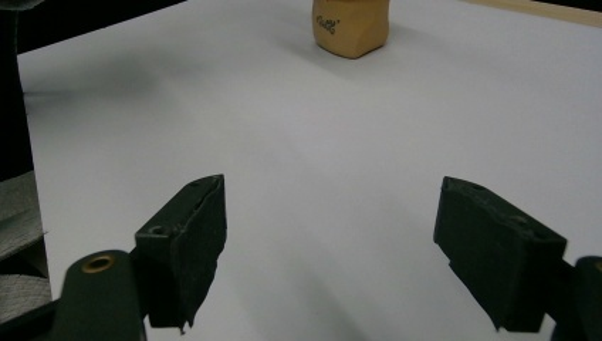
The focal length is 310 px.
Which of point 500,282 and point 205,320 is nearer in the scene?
point 500,282

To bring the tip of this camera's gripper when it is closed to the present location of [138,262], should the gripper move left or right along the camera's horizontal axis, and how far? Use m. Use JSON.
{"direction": "left", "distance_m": 0.044}

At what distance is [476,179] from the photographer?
0.647 ft

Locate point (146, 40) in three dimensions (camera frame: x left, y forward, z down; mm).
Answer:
(221, 442, -187)

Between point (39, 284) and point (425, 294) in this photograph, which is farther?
point (39, 284)

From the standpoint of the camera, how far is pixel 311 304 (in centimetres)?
15.8

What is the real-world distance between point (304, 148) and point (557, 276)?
186 millimetres

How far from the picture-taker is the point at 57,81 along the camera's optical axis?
38.6 cm

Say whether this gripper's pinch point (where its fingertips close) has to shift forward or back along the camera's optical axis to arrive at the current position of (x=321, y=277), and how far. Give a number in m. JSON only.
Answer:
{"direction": "forward", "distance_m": 0.055}

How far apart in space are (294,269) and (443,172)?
0.117 m

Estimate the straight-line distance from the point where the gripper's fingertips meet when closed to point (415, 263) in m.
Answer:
0.086

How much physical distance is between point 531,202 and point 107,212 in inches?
11.01

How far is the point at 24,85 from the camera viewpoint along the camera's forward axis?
1.276 feet

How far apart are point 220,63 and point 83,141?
0.542 feet

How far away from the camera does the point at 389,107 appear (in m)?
0.260

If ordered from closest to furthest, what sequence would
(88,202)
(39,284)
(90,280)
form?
(90,280) < (39,284) < (88,202)

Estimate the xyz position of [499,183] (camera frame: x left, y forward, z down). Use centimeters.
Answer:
(-12.5, 19.3, 0.9)

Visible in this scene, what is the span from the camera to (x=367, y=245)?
0.177m

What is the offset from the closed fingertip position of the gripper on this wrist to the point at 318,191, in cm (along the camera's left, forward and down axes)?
(-0.3, 9.6, 0.8)

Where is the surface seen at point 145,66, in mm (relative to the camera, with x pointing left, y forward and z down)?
(194, 383, -130)

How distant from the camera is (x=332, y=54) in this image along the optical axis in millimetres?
337

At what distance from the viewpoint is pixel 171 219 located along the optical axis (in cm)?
7.1

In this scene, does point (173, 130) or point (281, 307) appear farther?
point (173, 130)

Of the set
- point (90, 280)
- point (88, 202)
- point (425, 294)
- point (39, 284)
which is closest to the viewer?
point (90, 280)

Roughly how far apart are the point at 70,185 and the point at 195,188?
0.224 m

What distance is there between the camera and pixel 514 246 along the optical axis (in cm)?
6.8

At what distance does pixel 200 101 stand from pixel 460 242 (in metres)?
0.279
